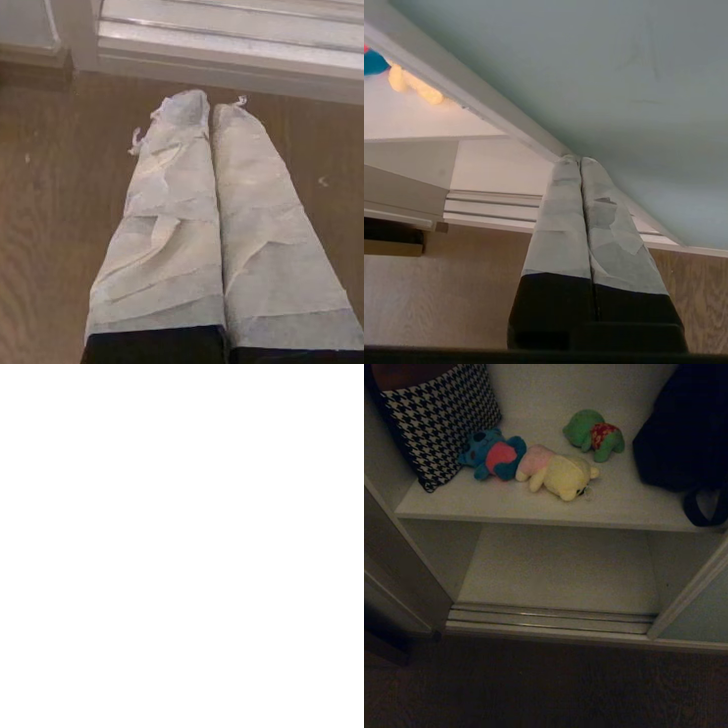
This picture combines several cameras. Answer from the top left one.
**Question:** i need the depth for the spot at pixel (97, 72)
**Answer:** Estimated at 83 cm.

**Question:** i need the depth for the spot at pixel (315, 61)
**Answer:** Estimated at 78 cm.

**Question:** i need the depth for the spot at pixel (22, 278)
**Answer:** Estimated at 73 cm.

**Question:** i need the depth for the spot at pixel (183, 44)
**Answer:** Estimated at 77 cm.

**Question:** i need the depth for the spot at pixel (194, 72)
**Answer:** Estimated at 81 cm.

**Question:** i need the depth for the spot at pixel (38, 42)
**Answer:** Estimated at 75 cm.

